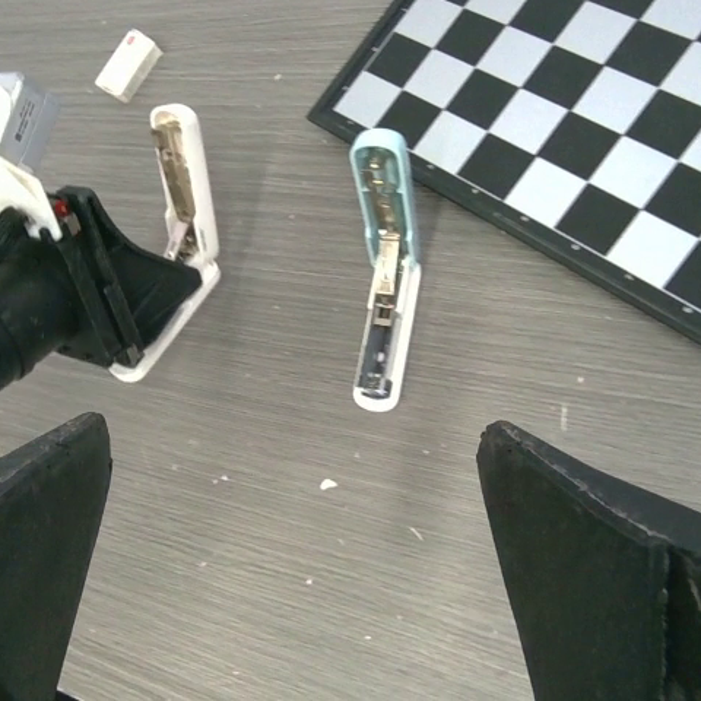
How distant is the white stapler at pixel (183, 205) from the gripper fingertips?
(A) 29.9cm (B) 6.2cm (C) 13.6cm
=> (A)
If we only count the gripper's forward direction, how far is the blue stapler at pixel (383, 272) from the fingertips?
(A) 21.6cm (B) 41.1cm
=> (A)
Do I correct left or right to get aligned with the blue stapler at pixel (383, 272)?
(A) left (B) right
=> (B)
